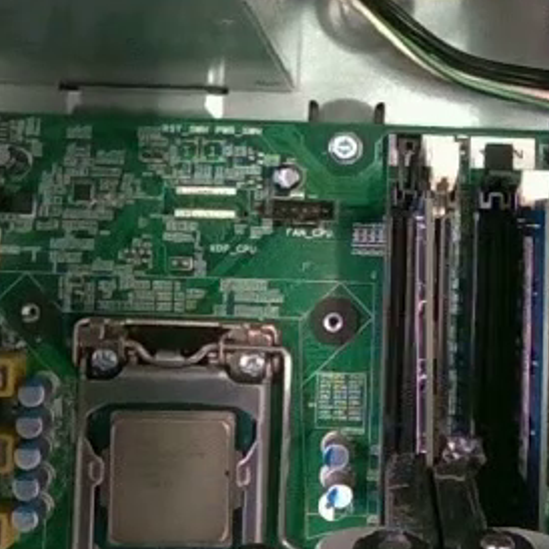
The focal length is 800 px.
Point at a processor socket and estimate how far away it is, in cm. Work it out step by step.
Location: (173, 449)
Opposite edges: (107, 480), (235, 480)
Apparent span = 235 - 107 = 128 px
Real span ≈ 3.1 cm
Depth = focal length · real span / apparent span = 800 · 3.1 / 128 = 19.4 cm
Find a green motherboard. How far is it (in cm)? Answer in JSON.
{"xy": [201, 225], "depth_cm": 19.8}
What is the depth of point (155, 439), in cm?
19.0
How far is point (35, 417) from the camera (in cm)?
18.7
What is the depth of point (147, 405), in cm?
19.1
